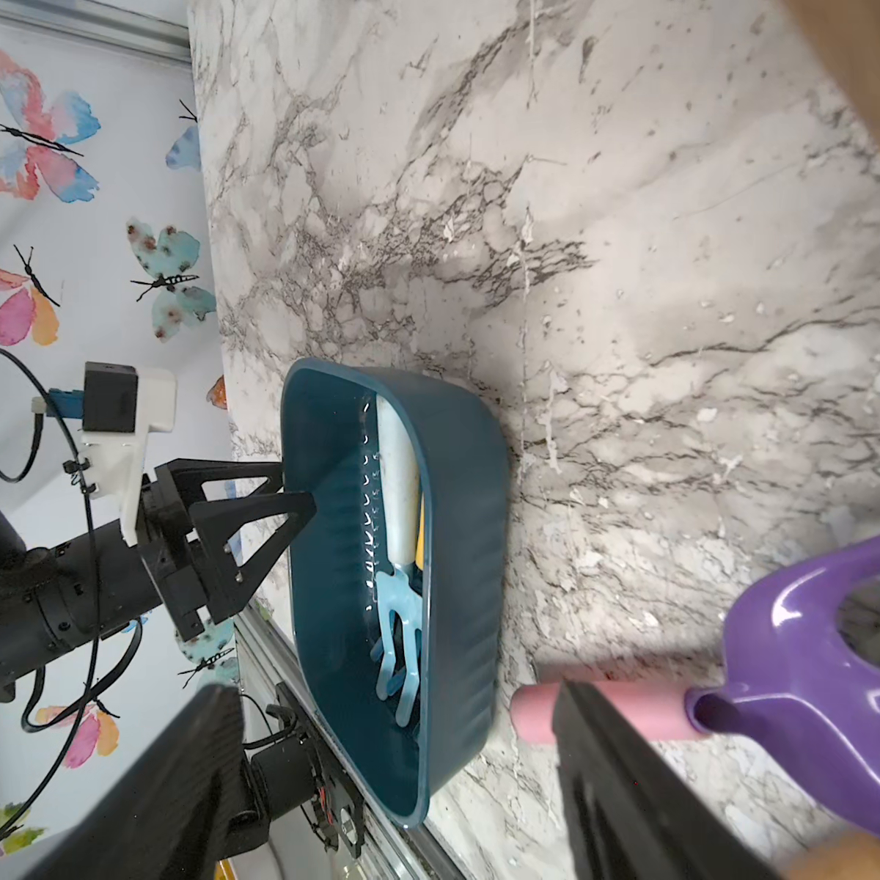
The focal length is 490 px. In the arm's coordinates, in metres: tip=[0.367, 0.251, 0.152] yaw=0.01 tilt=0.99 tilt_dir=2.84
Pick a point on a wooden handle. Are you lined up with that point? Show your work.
Wooden handle: pixel (864, 851)
Where the gripper would land, going straight down: (733, 543)
Error right in the image ≈ 0.046 m
Error up in the image ≈ -0.074 m
Image right, in the arm's axes = (cos(yaw), sin(yaw)) = (cos(0.01), sin(0.01)) = (1.000, 0.010)
Image up, in the arm's axes = (-sin(yaw), cos(yaw)) = (-0.010, 1.000)
Move = error right × image right + error up × image up = 0.046 × (1.000, 0.010) + (-0.074) × (-0.010, 1.000) = (0.047, -0.074) m
Goal = tip + move = (0.367, 0.251) + (0.047, -0.074) = (0.414, 0.177) m
Distance to move = √(0.047² + (-0.074)²) = 0.088 m
Lined up (within 0.02 m)? 0.088 ≥ 0.02, so no
